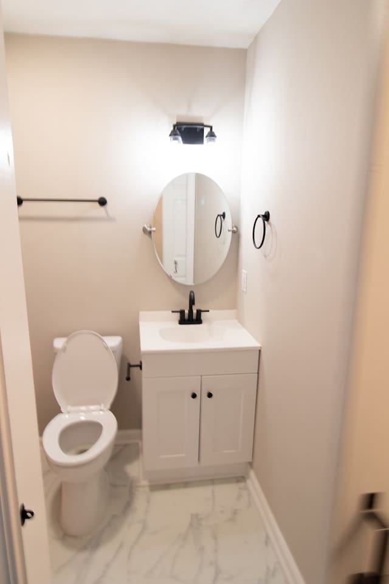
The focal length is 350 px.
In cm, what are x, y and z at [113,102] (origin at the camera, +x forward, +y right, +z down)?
(203, -47, -110)

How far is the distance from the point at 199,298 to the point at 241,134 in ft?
3.51

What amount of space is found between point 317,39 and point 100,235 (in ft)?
4.85

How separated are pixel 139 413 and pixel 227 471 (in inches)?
27.5

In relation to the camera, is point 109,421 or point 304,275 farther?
point 109,421

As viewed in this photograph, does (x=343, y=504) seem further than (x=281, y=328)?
No

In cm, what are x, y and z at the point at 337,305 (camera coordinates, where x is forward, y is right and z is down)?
(115, 47, 4)

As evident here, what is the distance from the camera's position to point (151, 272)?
2254 mm

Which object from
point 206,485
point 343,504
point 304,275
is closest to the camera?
point 343,504

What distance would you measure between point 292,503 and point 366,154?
4.86ft

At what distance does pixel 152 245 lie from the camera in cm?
222

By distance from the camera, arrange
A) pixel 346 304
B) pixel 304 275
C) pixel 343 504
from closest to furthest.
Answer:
pixel 343 504 < pixel 346 304 < pixel 304 275

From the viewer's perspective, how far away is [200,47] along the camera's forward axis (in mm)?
2033

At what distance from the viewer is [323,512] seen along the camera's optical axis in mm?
1223

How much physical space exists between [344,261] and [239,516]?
1502 mm

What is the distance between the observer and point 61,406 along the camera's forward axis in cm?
201

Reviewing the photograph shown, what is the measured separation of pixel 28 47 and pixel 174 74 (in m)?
0.81

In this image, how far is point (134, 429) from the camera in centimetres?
243

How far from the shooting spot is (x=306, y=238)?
135 centimetres

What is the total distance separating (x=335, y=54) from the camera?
1.13 meters

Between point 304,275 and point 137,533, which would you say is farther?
point 137,533

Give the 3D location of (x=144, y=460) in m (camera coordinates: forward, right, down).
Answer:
(1.95, -0.28, 0.94)

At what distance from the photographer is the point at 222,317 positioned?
2375mm
